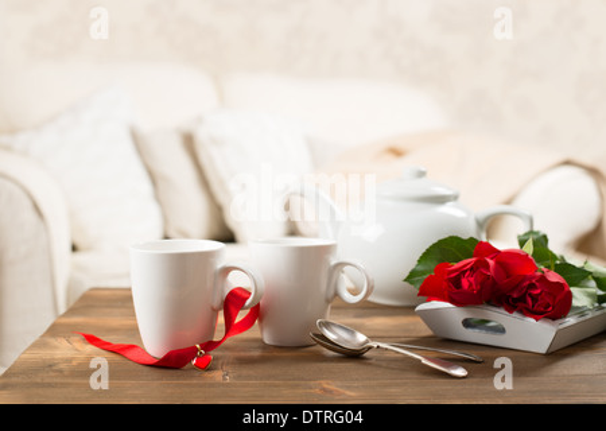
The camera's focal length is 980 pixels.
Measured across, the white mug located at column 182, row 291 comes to 9 cm.
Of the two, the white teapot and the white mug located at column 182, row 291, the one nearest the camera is the white mug.
